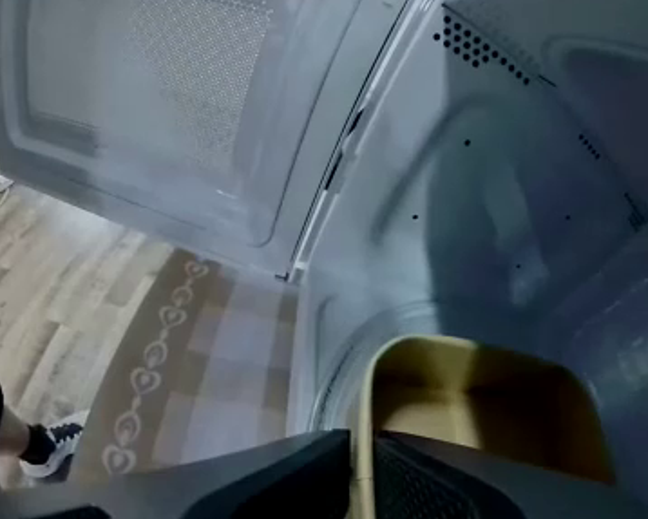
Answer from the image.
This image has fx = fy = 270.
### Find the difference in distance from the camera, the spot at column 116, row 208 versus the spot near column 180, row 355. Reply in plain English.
The front-to-back separation from the spot near column 180, row 355 back to the spot at column 116, row 208 is 47 mm.

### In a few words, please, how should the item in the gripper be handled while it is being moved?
Keep it level and grip gently.

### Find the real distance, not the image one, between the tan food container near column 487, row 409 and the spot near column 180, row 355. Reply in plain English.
As the crow flies, the tan food container near column 487, row 409 to the spot near column 180, row 355 is 197 mm.

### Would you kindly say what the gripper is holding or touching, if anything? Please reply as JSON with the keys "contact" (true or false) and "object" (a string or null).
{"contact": true, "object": "yellowish-tan container"}

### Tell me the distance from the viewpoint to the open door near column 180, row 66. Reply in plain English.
The open door near column 180, row 66 appears at a camera distance of 141 mm.

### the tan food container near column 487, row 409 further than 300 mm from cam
no

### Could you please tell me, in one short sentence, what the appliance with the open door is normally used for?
It looks like a microwave, which is normally used for heating food.

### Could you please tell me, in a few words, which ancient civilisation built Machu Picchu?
The Inca civilisation

